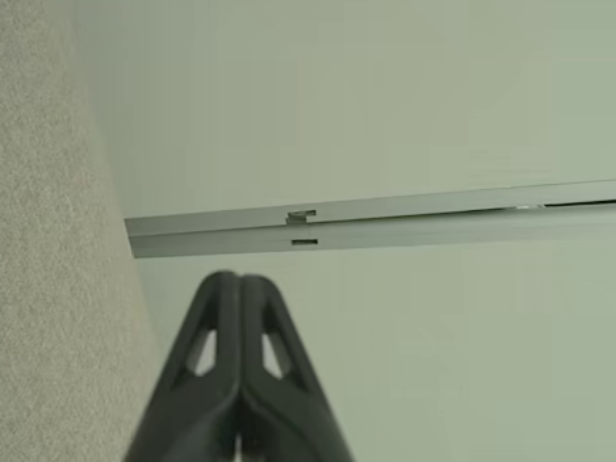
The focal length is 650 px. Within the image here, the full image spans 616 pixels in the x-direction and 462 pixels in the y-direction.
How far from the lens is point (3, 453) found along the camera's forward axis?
0.23 metres

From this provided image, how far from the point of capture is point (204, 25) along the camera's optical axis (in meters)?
0.63

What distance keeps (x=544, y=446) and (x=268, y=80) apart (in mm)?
664

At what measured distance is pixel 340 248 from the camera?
2.604 feet

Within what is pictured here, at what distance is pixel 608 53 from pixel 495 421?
52.1cm

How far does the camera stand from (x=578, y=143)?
71.8cm

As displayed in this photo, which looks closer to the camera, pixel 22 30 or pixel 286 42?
pixel 22 30

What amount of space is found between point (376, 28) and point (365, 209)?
220 mm

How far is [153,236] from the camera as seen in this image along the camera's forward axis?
80.1 centimetres

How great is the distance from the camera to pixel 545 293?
0.82 meters

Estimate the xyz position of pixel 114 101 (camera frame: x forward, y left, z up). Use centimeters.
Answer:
(67.8, 20.4, 13.7)

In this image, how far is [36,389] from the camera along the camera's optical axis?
26.0 centimetres

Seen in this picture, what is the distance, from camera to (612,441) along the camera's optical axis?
37.40 inches

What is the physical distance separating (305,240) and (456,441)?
406 millimetres

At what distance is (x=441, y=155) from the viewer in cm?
72.7

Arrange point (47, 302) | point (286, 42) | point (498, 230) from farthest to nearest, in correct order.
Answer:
point (498, 230) > point (286, 42) > point (47, 302)

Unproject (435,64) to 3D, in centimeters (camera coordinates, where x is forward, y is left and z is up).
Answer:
(65.9, -12.1, 15.9)

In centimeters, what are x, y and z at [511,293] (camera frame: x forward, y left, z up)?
(82.1, -24.3, -7.8)

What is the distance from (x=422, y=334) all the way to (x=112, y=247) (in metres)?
0.56

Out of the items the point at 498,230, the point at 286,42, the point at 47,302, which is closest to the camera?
the point at 47,302

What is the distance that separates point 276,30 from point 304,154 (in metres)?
0.14

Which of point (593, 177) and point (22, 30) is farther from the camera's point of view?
point (593, 177)
